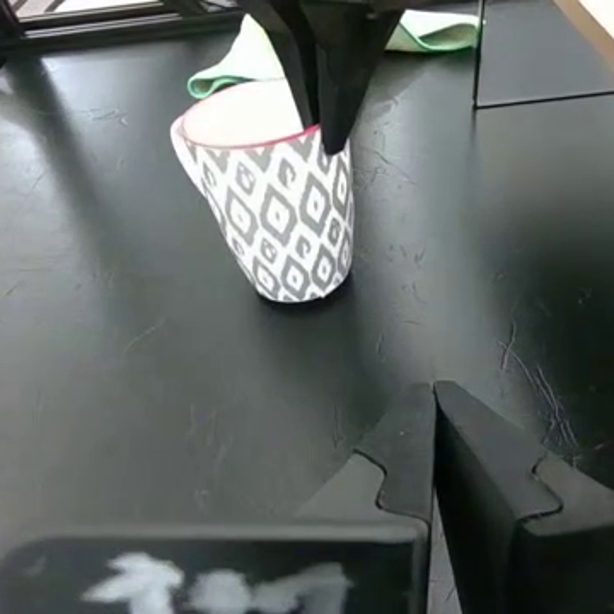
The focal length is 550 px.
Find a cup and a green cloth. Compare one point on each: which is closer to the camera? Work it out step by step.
Cup: at (273, 186), depth ~ 26.9 cm
Green cloth: at (432, 33), depth ~ 53.5 cm
Depths: 26.9 < 53.5
Closer to the camera: cup
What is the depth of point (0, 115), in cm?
53.6
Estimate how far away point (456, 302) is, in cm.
32.1
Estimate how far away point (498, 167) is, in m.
0.41
